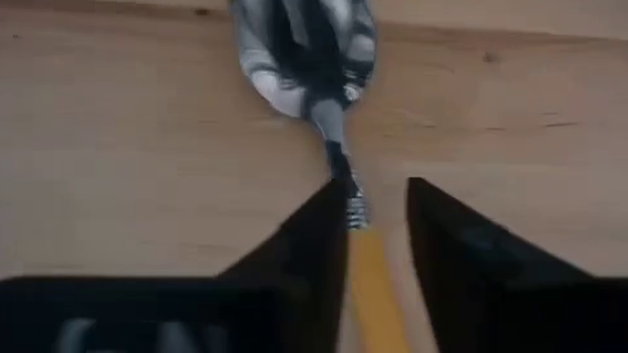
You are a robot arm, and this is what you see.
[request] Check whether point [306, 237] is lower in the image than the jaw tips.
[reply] Yes
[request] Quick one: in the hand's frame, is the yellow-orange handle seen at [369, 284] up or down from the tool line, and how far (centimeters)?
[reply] Down 6cm
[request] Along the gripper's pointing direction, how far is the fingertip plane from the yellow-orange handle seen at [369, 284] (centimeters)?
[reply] 4cm
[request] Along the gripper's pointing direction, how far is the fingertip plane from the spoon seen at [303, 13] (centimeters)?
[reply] 4cm
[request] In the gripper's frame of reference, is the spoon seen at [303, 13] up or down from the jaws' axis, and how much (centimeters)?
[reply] Up 4cm
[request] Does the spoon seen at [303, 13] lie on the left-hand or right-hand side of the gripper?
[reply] Left
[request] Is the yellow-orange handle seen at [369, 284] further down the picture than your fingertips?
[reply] Yes
